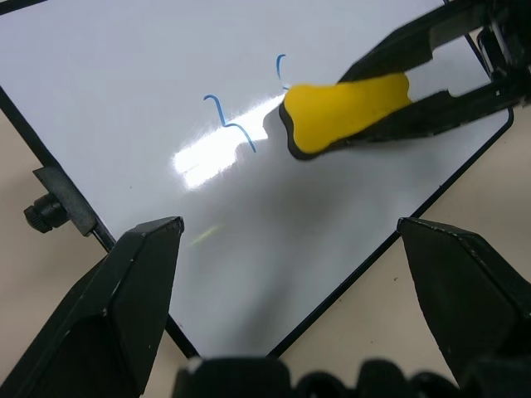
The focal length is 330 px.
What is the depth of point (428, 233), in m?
0.09
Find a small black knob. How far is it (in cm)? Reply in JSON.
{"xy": [46, 215], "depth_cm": 13.1}
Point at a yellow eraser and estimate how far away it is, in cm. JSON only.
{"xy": [325, 115], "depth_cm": 15.8}
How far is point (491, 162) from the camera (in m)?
0.23
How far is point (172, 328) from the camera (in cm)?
14.3
